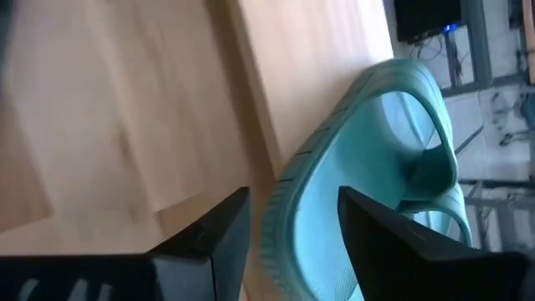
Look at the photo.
1. Check whether the teal slide at (x=377, y=143) lies right of the TCP.
(A) No (B) Yes
(B) Yes
2. What forward distance along the approach axis separates the fingertips from the teal slide at (x=377, y=143)?
(A) 0.23 metres (B) 0.12 metres
(B) 0.12 metres
